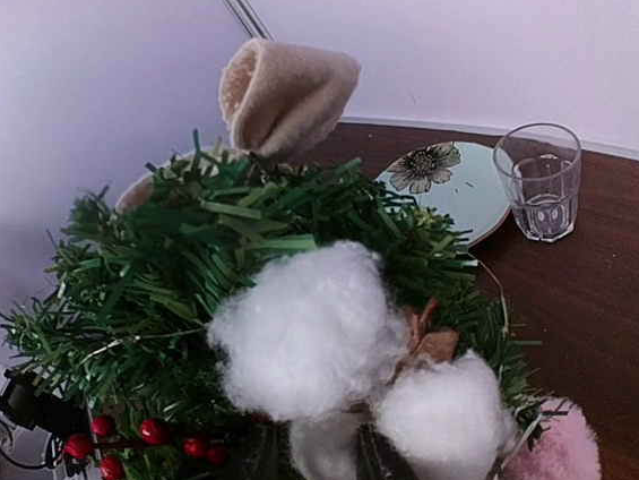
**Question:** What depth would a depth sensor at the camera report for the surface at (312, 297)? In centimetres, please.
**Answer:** 7.7

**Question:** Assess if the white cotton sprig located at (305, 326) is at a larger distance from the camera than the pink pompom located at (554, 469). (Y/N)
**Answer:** N

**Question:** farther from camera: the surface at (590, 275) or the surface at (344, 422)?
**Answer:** surface at (590, 275)

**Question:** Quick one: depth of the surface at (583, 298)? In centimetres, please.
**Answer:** 27.7

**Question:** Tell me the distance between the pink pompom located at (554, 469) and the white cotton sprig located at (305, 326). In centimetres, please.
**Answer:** 11.4

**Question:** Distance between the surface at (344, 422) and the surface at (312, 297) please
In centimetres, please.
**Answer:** 3.3

